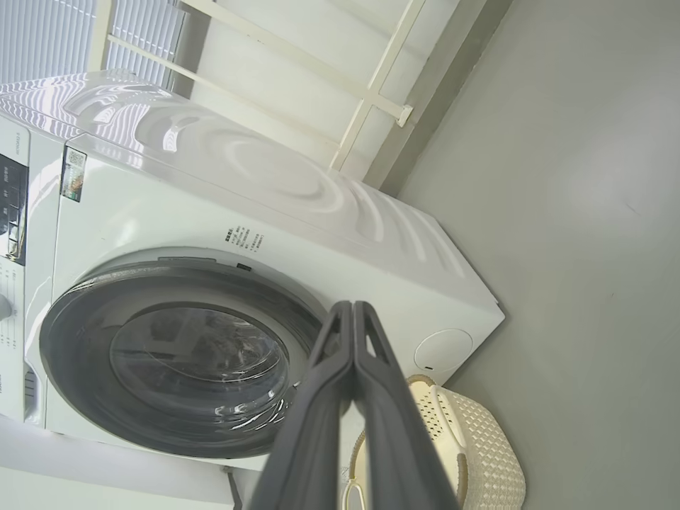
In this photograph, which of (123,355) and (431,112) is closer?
(123,355)

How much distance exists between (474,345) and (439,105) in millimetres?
799

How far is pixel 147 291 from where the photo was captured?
0.453 m

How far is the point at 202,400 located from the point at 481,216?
0.700 metres

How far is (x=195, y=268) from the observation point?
43.6cm

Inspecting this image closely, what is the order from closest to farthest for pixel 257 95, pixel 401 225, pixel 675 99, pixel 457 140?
pixel 675 99 < pixel 401 225 < pixel 457 140 < pixel 257 95

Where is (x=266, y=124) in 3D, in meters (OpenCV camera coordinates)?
(-0.254, -0.454, 1.199)

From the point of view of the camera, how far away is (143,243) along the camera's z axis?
461 mm

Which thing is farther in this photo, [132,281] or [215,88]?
[215,88]

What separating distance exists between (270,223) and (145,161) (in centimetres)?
17.1

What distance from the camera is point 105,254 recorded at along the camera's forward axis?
1.520ft

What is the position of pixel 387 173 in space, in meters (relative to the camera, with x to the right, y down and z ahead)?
(0.162, -0.282, 1.195)

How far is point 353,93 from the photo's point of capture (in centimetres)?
114.6

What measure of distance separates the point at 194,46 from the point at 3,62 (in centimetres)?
61.3

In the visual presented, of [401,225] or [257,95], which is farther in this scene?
[257,95]

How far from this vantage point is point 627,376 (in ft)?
1.345

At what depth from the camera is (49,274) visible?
0.468m

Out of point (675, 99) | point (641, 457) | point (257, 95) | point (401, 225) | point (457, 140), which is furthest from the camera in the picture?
point (257, 95)

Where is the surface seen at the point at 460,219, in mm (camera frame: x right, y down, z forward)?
(296, -87, 855)

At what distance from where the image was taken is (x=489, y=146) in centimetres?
85.1

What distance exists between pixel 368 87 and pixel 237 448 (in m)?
1.075

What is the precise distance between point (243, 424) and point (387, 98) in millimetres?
1057

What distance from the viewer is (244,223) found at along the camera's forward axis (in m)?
0.459
